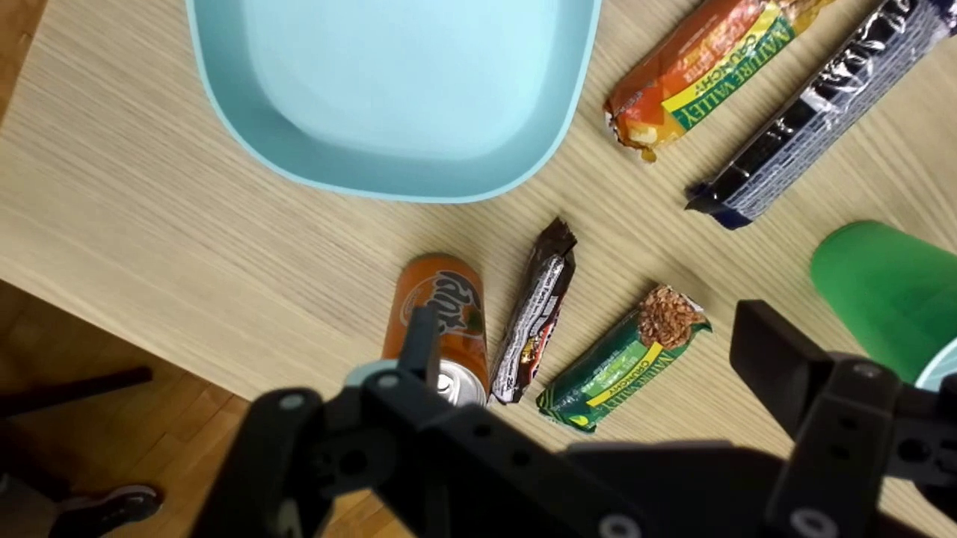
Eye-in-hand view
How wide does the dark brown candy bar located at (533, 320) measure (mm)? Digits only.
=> 29
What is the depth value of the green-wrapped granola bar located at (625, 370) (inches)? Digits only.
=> 14.2
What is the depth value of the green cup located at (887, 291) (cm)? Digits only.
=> 30.3
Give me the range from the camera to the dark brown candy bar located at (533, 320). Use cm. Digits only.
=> 34.2
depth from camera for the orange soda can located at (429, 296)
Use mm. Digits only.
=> 307
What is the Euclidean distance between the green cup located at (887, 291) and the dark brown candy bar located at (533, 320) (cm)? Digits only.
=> 19.6
